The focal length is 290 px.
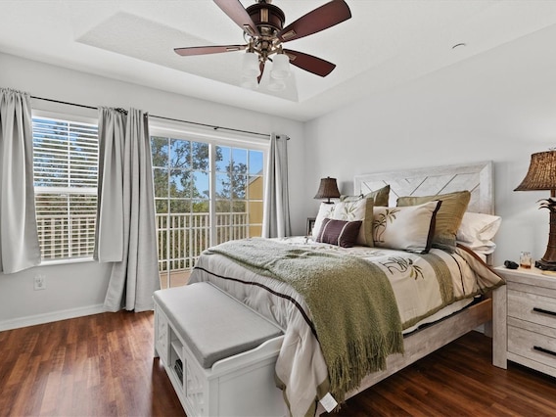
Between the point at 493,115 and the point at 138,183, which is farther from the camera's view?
the point at 138,183

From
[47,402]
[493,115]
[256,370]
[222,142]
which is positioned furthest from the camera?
[222,142]

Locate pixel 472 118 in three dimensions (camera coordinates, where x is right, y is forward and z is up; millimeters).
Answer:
(1799, 2688, 829)

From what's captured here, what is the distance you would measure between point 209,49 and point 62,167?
2107 millimetres

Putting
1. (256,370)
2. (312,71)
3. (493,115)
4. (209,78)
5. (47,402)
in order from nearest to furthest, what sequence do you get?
(256,370) < (47,402) < (312,71) < (493,115) < (209,78)

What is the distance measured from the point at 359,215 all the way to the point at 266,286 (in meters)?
1.33

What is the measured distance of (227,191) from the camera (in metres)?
4.00

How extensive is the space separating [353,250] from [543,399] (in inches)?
53.7

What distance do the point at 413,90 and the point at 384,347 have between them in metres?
2.76

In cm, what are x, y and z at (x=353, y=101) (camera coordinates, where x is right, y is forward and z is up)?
(100, 380, 141)

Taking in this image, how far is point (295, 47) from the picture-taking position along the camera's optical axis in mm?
2673

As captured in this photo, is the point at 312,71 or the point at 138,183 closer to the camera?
the point at 312,71

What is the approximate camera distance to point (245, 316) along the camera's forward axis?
5.24ft

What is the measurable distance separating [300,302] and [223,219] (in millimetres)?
2732

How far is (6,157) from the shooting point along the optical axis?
8.19ft

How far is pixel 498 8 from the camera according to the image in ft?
6.74

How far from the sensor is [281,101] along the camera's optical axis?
375 centimetres

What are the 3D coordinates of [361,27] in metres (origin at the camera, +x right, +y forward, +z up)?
(0.68, 2.36, 1.47)

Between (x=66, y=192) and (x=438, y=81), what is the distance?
12.9 ft

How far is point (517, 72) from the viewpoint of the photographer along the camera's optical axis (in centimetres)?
242

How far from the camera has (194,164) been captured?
3.72 meters

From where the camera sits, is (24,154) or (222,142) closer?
(24,154)

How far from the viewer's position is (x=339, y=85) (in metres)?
3.30
